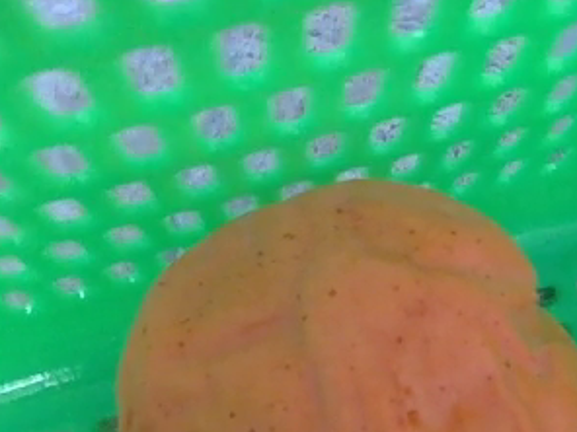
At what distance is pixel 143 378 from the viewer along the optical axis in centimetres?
8.8

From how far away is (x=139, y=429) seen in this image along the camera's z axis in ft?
0.28

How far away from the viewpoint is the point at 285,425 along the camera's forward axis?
7.7 cm

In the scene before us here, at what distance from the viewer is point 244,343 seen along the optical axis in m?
0.08

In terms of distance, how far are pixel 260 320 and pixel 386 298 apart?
0.01 meters

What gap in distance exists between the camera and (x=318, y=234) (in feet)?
0.29

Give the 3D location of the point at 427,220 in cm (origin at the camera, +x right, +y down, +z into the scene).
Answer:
(1.7, 0.1, 8.9)

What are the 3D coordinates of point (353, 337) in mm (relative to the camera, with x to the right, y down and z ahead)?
(7, 13, 79)

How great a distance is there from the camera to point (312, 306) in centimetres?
8.2

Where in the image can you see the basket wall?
(225,49)

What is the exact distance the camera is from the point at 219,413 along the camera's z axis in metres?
0.08

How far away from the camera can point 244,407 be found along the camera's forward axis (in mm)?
79
